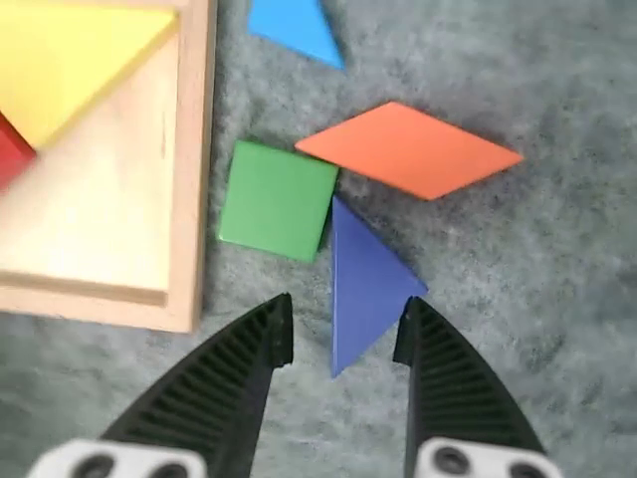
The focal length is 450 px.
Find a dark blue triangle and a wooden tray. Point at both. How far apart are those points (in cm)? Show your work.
Dark blue triangle: pixel (363, 270), depth ≈ 15.8 cm
Wooden tray: pixel (196, 149), depth ≈ 15.3 cm
Gap in the image plane ≈ 7.1 cm
Depth gap = 15.8 - 15.3 = 0.5 cm
Straight-line distance = √(gap in the image plane² + depth gap²) = √(7.1² + 0.5²) = 7.1 cm
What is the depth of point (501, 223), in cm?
16.2
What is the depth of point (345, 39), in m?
0.15
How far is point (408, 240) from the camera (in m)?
0.17
